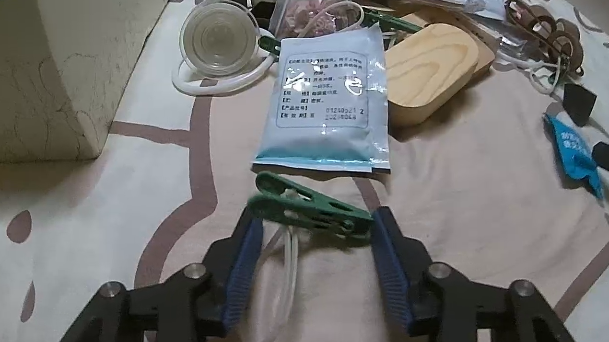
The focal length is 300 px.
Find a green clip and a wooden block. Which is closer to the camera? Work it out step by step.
Green clip: at (312, 210), depth ≈ 11.1 cm
Wooden block: at (435, 62), depth ≈ 16.4 cm
Comparison: 11.1 < 16.4
Answer: green clip
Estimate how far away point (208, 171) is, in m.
0.140
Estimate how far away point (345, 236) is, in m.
0.119
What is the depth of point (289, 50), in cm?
17.6
